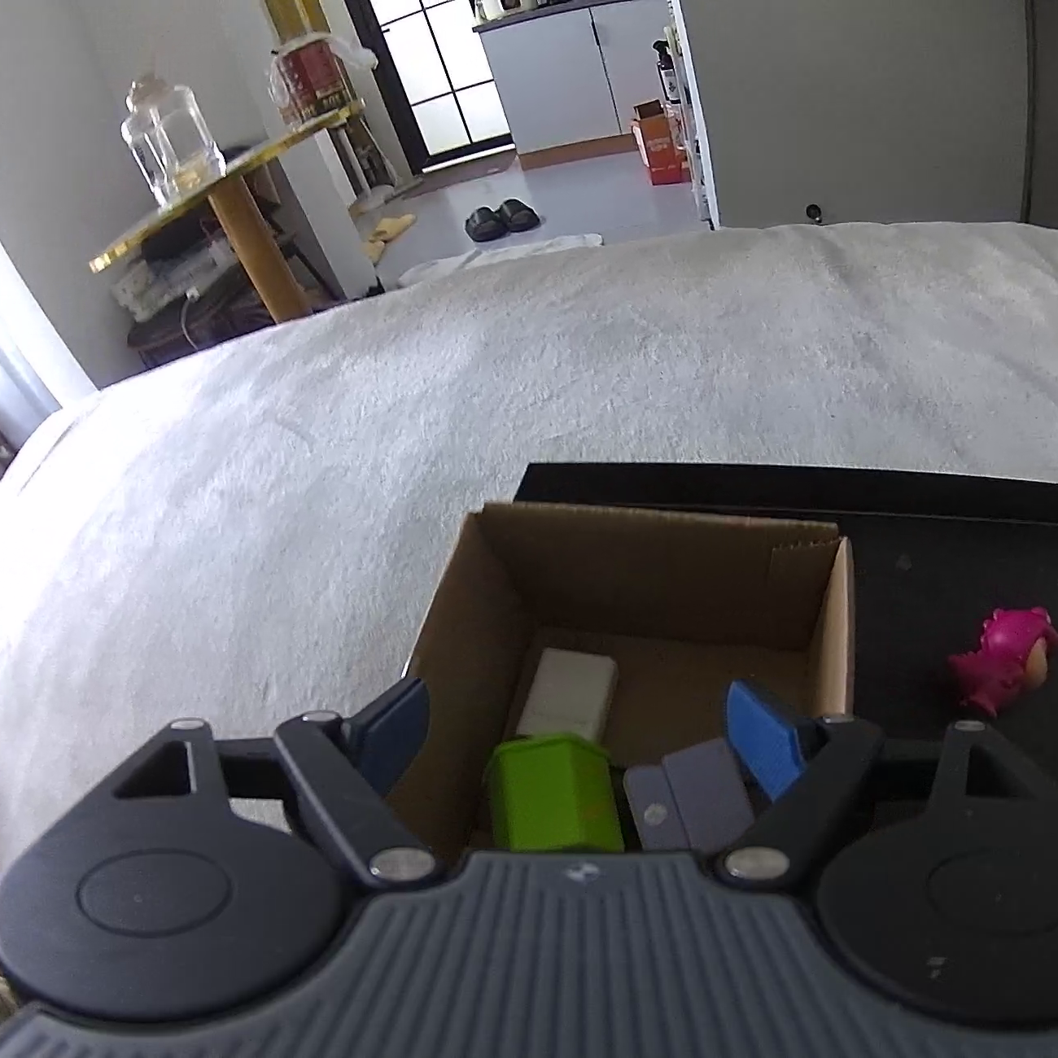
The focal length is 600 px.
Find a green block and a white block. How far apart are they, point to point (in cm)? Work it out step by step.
Green block: pixel (549, 784), depth: about 21.4 cm
White block: pixel (572, 684), depth: about 26.5 cm
Difference in the image plane: about 2.8 cm
Depth difference = 26.5 - 21.4 = 5.1 cm
Straight-line distance = sqrt(difference in the image plane^2 + depth difference^2) = sqrt(2.8^2 + 5.1^2) = 5.8 cm
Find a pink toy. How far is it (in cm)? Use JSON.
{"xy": [1011, 662], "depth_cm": 21.7}
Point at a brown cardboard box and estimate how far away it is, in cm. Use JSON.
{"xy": [699, 604], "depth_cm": 26.3}
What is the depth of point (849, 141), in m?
1.161
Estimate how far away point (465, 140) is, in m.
2.665
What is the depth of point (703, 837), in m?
0.199
